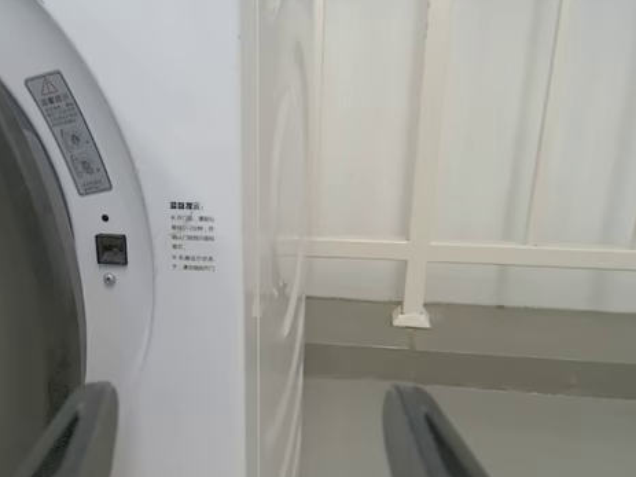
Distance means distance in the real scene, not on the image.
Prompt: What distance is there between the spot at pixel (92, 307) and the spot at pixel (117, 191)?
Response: approximately 8.9 centimeters

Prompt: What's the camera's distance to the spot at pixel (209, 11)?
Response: approximately 39.2 centimeters

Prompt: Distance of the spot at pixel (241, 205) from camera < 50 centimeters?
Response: yes

